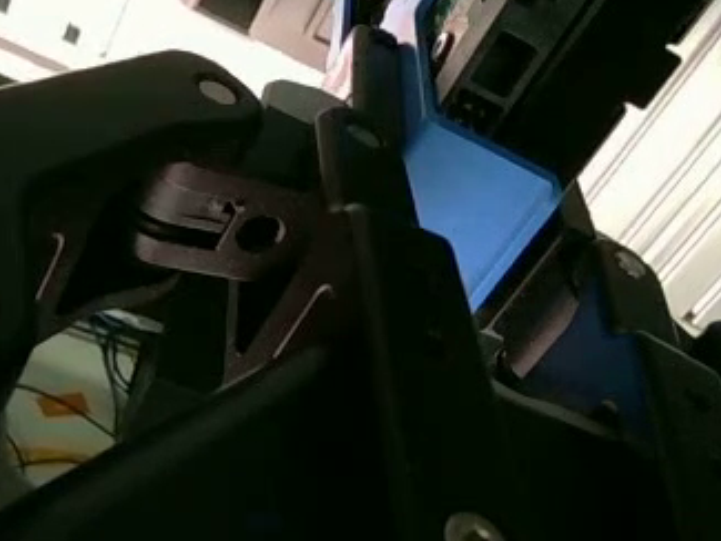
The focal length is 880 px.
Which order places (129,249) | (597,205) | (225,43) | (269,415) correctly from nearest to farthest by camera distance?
(269,415), (129,249), (225,43), (597,205)

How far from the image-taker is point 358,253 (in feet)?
0.30

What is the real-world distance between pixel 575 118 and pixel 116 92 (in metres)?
0.07

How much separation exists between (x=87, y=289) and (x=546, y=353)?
0.06m

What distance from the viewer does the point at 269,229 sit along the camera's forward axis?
116 mm

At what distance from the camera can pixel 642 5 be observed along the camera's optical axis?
120mm

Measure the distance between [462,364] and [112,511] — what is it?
36 mm

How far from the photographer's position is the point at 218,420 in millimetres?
77

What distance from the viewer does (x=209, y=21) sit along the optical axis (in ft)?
1.41

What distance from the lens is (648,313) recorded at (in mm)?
121

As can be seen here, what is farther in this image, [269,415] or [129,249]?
[129,249]

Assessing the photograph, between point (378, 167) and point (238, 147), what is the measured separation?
0.02m

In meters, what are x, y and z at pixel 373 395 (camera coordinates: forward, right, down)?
(0.080, 0.001, 0.011)

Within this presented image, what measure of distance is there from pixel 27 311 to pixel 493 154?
0.245 feet

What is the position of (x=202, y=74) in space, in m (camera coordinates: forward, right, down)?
(0.112, -0.020, -0.025)

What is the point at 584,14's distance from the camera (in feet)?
0.40

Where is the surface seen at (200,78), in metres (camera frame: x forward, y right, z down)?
(0.111, -0.020, -0.024)

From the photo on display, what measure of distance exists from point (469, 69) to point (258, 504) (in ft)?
0.26

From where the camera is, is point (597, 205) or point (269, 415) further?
point (597, 205)

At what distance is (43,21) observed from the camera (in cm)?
47.8

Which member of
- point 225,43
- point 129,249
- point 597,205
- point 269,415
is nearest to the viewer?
point 269,415

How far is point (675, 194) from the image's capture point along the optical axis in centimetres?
54.1
